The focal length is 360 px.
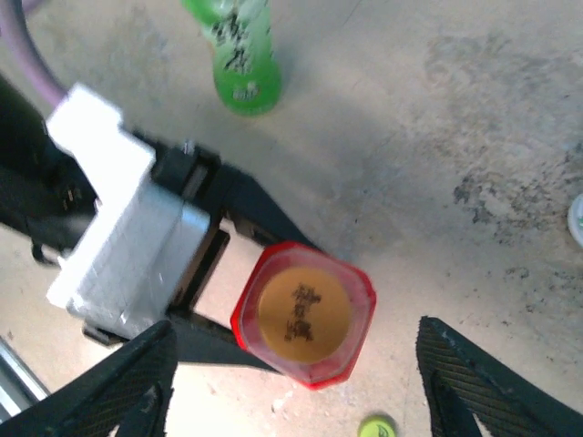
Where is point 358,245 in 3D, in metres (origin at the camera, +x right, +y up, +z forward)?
(0.063, -0.027, 0.336)

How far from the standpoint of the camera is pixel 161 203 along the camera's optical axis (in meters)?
0.103

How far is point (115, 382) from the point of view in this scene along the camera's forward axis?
0.065 meters

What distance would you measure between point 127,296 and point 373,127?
319 mm

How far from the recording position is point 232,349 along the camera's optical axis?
162mm

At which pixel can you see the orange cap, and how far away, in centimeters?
(303, 314), 10.7 centimeters

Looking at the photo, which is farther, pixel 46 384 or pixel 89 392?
pixel 46 384

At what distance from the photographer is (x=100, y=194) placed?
0.103 m

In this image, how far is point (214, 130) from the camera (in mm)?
376

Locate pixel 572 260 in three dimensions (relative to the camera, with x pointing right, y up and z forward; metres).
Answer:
(0.256, -0.040, 0.322)

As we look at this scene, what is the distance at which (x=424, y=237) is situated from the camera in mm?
335

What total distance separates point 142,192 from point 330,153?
0.278m

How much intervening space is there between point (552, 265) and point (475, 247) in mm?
69

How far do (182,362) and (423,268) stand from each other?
24.2cm

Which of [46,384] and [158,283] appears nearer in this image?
[158,283]

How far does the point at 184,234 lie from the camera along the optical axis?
0.345 ft

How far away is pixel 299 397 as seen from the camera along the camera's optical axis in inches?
12.00

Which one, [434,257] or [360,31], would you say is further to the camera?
[360,31]
